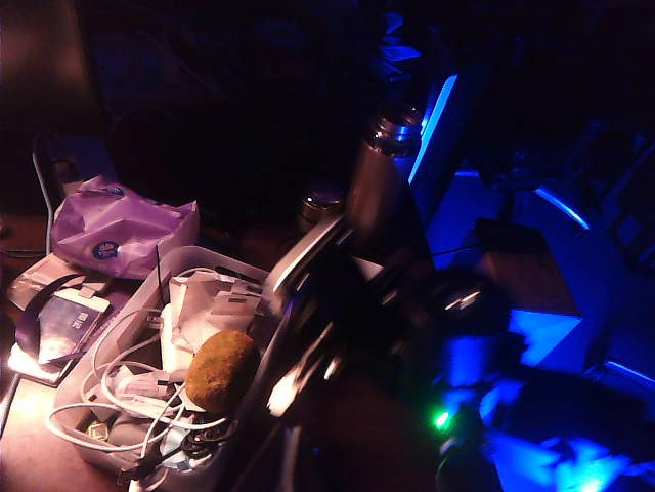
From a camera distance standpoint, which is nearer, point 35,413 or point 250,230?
point 35,413

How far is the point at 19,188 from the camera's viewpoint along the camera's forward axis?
64.8cm

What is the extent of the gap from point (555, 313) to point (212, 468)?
483mm

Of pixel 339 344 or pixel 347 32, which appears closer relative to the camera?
pixel 339 344

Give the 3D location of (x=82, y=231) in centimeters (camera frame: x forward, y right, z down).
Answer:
(52.8, -28.7, -1.8)

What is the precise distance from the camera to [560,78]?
1.774 m

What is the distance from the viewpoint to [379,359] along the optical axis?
341 mm

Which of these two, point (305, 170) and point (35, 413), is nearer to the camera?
point (35, 413)

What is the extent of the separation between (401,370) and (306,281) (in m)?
0.093

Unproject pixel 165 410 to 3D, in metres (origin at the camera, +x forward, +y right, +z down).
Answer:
(0.415, -0.152, 0.145)

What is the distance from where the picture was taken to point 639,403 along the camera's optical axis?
304mm

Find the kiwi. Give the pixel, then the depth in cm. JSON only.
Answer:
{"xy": [220, 370], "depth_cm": 39.4}

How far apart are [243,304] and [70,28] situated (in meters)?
0.323

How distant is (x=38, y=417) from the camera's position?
0.461 metres

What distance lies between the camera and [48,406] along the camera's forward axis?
46.9cm

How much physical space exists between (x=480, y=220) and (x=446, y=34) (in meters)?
0.368

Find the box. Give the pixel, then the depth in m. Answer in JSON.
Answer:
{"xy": [195, 262], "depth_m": 0.541}

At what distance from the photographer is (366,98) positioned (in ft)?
2.850

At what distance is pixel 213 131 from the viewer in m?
0.802
